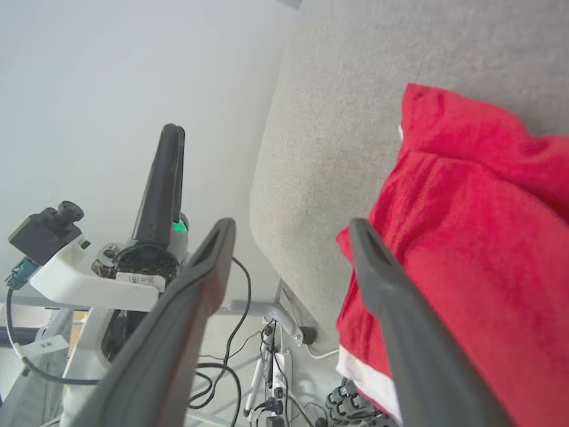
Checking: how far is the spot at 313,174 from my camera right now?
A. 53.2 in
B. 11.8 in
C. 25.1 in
B
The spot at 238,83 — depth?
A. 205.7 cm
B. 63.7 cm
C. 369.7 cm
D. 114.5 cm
B
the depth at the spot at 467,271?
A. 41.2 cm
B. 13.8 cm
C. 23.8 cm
B
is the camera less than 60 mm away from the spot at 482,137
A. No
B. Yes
A
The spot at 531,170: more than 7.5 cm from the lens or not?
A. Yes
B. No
A
